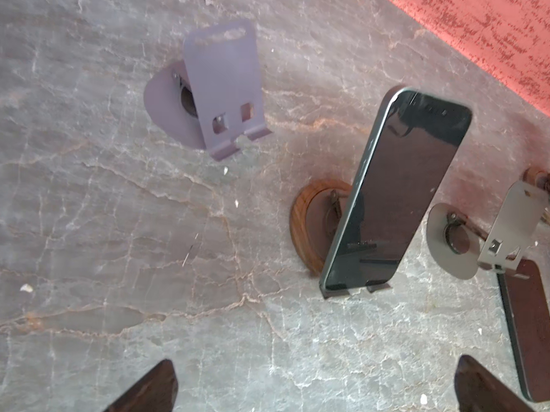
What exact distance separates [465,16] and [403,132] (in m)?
0.437

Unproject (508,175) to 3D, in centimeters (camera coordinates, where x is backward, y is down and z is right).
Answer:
(-37.8, -4.4, 35.2)

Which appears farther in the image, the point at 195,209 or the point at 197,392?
the point at 195,209

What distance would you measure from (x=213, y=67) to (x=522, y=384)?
41.3 cm

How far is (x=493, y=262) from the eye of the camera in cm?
24.6

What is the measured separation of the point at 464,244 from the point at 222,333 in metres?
0.280

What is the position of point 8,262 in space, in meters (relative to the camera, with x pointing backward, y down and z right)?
(-0.195, 0.033, -0.158)

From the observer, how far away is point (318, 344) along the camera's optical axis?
22.5cm

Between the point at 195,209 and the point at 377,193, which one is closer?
the point at 377,193

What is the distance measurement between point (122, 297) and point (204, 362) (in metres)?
0.068

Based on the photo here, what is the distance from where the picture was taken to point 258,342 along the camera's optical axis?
0.214 meters

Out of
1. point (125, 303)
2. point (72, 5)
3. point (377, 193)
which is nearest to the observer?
point (377, 193)

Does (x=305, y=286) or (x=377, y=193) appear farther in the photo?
(x=305, y=286)

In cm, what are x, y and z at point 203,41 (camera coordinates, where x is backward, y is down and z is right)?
(-19.3, -9.9, -4.4)

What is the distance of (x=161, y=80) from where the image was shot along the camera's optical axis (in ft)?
0.875

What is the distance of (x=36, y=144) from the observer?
22.2 cm

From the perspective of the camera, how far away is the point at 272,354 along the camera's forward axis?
0.214 m

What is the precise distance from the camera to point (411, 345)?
0.808 ft

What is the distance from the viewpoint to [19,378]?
17.8cm

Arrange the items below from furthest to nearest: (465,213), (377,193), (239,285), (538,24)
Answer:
(538,24) > (465,213) > (239,285) > (377,193)

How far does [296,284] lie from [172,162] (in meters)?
0.138

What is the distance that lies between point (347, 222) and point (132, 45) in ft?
0.779

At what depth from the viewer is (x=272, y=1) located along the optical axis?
343mm
